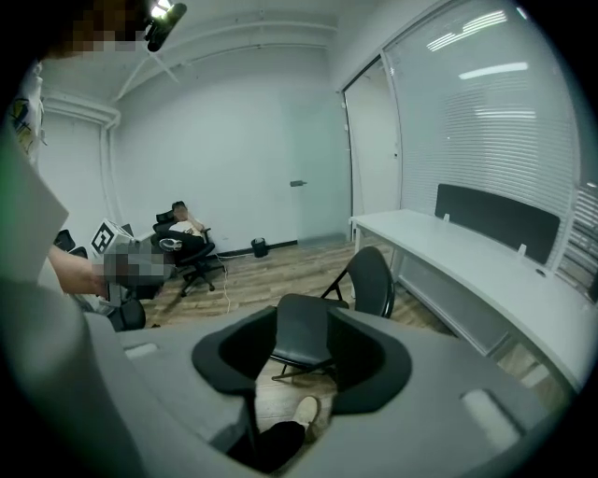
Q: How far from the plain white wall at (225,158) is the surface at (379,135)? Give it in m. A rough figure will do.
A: 2.6 m
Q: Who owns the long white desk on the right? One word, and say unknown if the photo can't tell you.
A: Unknown
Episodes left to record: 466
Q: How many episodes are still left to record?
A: There are 466 episodes left to record.
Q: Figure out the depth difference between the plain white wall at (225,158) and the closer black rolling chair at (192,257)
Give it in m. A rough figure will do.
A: 0.3 m
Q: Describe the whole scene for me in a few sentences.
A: It's a fisheye view of an office room with white walls and a wood-look floor. A black chair sits just beyond the dark gripper jaws, and a long white desk runs along the glass partition on the right. Someone is leaning back in an office chair near the far wall, and another person is partly visible at the left edge.
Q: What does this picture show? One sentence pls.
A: A wide-angle gripper camera view of an office with a black chair in front, a white desk on the right and a person seated toward the back.
